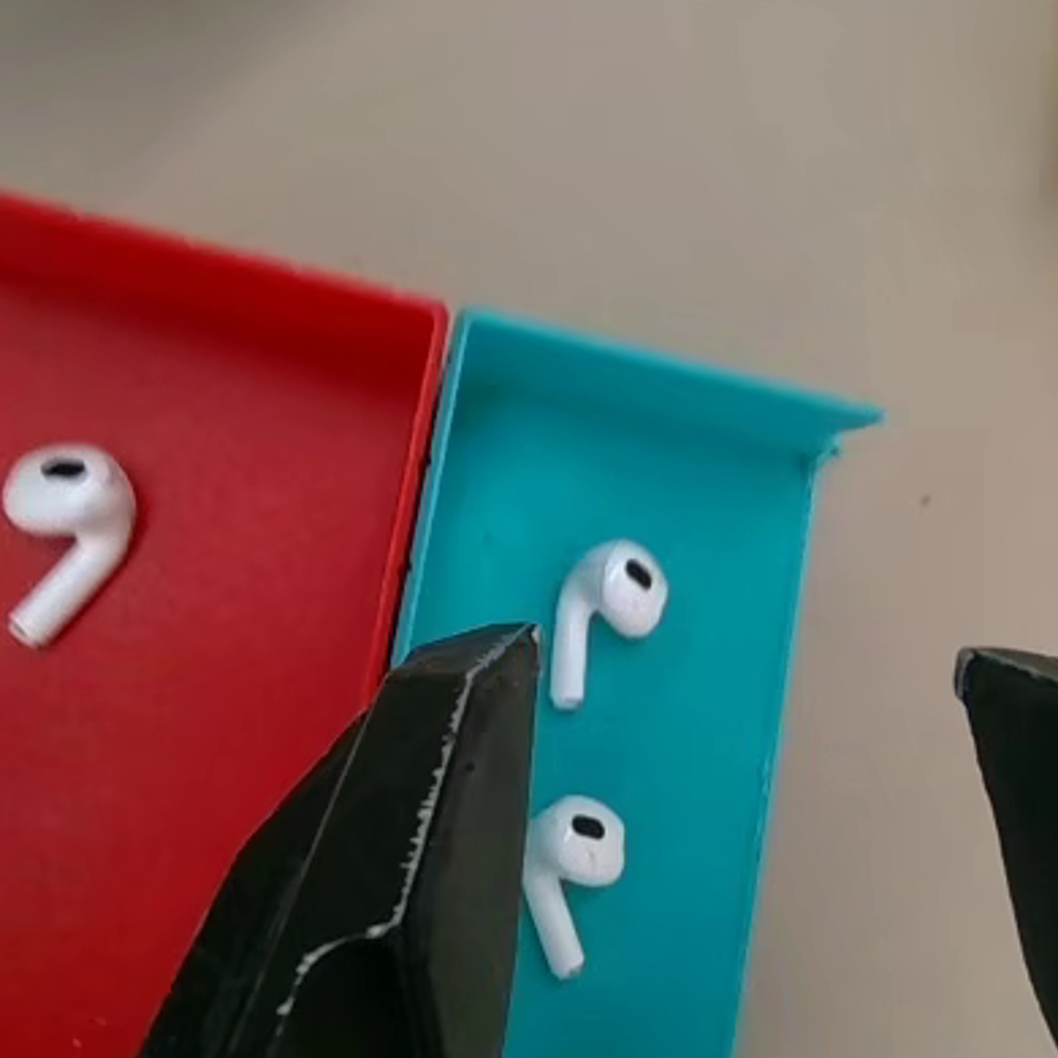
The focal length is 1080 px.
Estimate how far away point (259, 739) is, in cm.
17.5
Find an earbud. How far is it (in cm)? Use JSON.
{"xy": [69, 492], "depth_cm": 15.9}
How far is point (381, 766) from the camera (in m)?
0.071
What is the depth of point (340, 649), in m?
0.178
